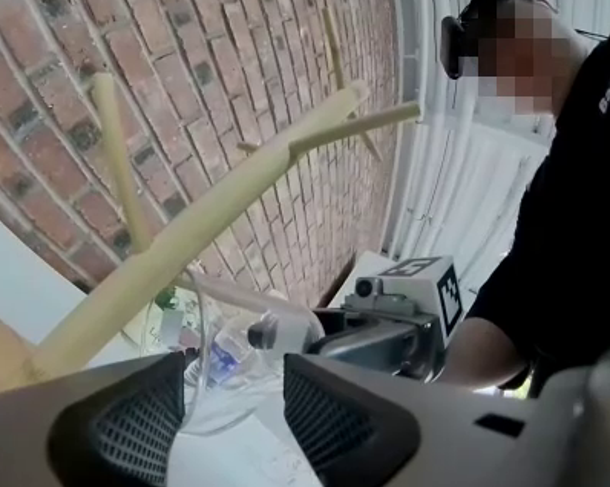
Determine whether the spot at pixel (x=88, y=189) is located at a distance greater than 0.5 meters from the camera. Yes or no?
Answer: No
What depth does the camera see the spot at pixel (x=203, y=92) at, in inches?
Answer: Its depth is about 14 inches.
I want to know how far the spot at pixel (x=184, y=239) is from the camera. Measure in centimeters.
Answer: About 9 centimeters from the camera.
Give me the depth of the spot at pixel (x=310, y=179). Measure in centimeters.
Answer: Approximately 80 centimeters.
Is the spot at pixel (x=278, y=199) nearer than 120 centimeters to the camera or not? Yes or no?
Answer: Yes
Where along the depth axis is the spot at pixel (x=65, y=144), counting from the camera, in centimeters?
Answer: Maybe 19 centimeters.
